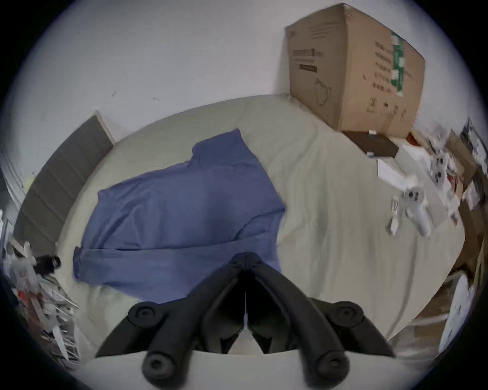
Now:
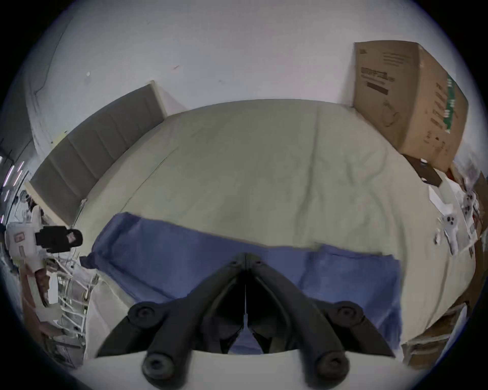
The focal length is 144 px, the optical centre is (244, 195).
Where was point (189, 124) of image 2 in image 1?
[128, 150]
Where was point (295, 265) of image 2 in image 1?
[179, 282]
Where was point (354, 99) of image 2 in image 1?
[290, 86]
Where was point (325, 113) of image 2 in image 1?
[253, 108]
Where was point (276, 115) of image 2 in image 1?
[199, 125]
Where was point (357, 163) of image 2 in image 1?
[268, 159]
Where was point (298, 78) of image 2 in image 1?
[228, 78]
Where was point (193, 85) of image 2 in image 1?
[132, 108]
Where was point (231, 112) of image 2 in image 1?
[163, 130]
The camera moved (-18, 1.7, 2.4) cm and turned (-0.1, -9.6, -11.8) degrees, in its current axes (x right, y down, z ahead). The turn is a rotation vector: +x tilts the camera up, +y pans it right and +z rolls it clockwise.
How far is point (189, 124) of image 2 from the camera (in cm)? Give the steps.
In image 1: (128, 150)
Lens distortion: too large to triangulate
Depth ≈ 69.8 cm
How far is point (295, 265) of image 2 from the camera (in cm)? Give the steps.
In image 1: (179, 282)
Lens distortion: too large to triangulate
Depth ≈ 19.3 cm
